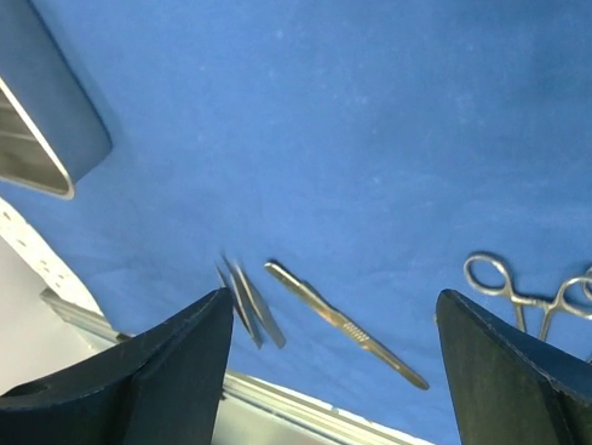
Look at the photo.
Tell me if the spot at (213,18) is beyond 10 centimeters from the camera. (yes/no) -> yes
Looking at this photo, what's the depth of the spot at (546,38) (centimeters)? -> 15.2 centimeters
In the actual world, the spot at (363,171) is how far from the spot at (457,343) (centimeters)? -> 13.5 centimeters
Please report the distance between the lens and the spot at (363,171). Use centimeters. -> 23.9 centimeters
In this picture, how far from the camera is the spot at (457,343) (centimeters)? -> 11.7 centimeters
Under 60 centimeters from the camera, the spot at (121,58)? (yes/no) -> yes
